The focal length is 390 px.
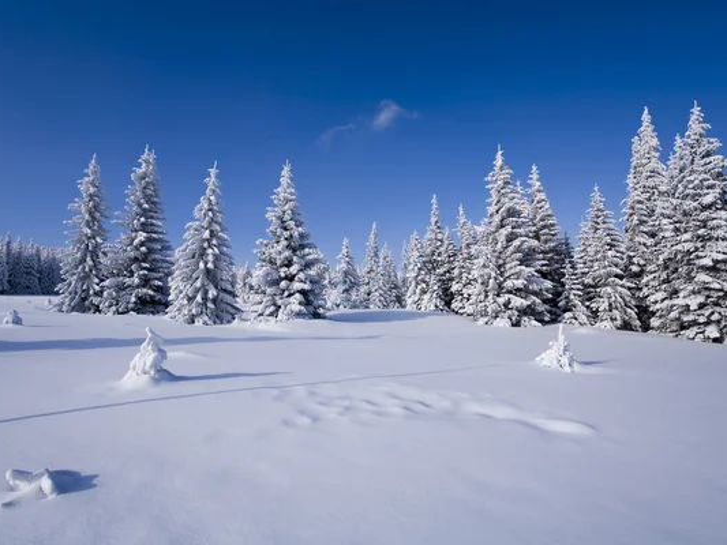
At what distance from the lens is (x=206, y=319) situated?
24.0 m

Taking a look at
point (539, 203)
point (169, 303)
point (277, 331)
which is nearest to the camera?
point (277, 331)

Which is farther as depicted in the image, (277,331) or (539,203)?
(539,203)

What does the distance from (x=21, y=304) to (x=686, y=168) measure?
43.8 m

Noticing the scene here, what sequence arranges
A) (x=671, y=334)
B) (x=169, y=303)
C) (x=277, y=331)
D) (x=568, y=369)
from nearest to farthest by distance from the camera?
(x=568, y=369) → (x=277, y=331) → (x=671, y=334) → (x=169, y=303)

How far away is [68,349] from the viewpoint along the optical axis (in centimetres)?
1013

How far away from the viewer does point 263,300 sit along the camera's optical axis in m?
25.7

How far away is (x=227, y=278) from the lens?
83.7 feet

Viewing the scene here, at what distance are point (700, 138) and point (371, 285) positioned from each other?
41073 mm

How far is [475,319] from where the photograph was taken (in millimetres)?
29168

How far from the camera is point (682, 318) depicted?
2107 cm

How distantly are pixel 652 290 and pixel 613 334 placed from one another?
842cm

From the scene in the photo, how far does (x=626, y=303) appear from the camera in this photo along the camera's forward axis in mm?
27187

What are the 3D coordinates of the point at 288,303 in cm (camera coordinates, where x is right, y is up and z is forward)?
(-475, -196, 2531)

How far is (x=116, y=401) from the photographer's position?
5624 millimetres

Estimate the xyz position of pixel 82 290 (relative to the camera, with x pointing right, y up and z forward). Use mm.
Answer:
(-19147, -1261, 27721)

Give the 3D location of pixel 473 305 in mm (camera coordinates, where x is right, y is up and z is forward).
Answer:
(8924, -2698, 31445)

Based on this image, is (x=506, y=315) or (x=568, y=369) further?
(x=506, y=315)

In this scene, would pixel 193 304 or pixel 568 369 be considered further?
pixel 193 304

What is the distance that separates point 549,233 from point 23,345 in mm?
31898

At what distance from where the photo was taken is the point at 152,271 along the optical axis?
2651cm

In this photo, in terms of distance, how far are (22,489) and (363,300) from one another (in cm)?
5526

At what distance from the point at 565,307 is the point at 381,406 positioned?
2912 centimetres
